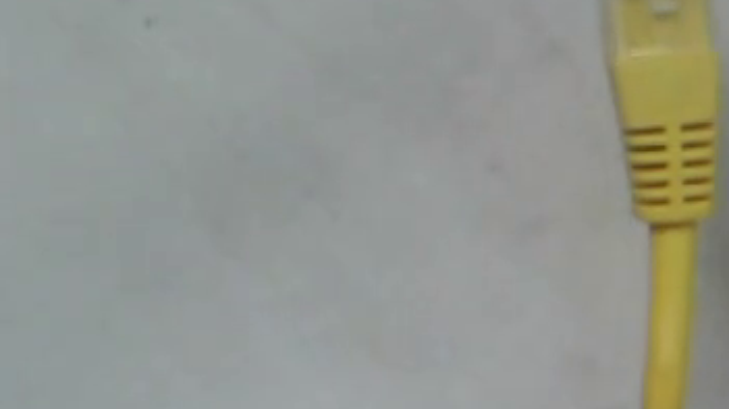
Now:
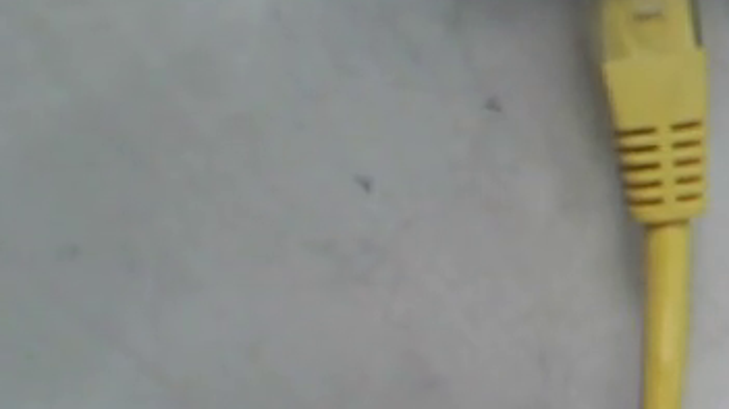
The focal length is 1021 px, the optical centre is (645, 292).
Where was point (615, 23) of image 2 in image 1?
moved
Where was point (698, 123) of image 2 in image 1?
moved
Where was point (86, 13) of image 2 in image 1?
out of view
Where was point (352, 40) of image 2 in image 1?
out of view
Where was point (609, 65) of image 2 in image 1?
moved
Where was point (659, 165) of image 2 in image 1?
moved
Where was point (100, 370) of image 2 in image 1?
[280, 34]
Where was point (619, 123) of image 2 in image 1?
moved
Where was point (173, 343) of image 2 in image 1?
[335, 5]
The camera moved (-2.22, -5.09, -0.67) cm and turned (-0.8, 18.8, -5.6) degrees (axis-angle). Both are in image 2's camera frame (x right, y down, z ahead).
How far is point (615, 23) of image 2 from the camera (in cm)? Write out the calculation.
Same point in image 1: it moved, so can't triangulate
Estimated depth ≈ 10.8 cm
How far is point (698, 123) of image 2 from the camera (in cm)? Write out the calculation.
Same point in image 1: it moved, so can't triangulate
Estimated depth ≈ 11.1 cm
